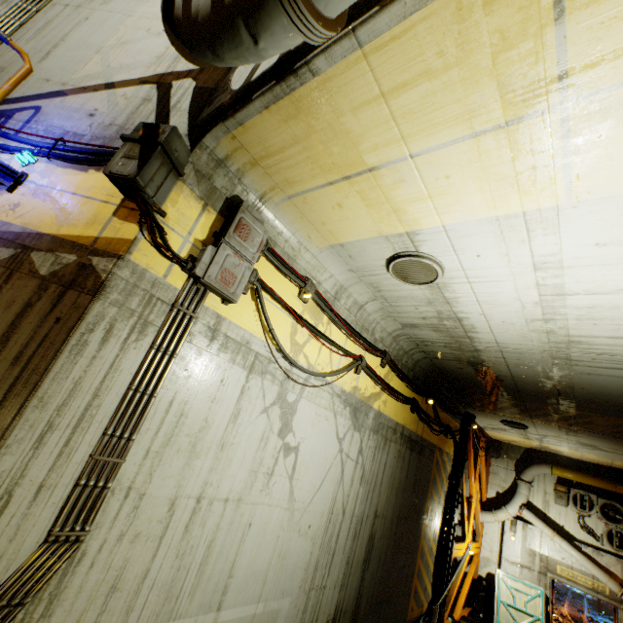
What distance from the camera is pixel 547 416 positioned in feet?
30.5

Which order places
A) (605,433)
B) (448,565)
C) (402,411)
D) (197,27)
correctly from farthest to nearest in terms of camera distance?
(448,565) → (605,433) → (402,411) → (197,27)

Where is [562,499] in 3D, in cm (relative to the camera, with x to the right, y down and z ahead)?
(1041, 782, 1294)

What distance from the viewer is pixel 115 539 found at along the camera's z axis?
10.1 ft

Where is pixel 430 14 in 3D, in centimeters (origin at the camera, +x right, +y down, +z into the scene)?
(81, -202, 211)

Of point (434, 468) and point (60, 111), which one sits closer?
point (60, 111)

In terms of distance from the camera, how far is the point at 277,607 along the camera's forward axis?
471 centimetres

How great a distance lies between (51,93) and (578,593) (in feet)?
128

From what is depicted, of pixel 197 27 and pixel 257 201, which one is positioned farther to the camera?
pixel 257 201

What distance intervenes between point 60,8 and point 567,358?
10.6 meters

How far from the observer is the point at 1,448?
8.11 feet

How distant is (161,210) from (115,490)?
9.43ft

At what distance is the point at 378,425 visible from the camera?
274 inches

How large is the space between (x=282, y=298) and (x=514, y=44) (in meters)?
3.58

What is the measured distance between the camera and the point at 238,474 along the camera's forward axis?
4168mm

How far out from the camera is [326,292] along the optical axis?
5.55m

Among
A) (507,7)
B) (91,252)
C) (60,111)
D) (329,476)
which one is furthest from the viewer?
(329,476)

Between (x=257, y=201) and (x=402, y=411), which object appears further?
(x=402, y=411)

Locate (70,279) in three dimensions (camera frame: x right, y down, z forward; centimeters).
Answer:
(-236, -31, 305)

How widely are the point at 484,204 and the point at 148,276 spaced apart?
12.0ft

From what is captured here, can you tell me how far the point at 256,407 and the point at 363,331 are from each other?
9.68ft

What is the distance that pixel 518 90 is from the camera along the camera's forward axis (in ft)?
7.66

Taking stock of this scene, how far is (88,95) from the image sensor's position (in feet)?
13.6
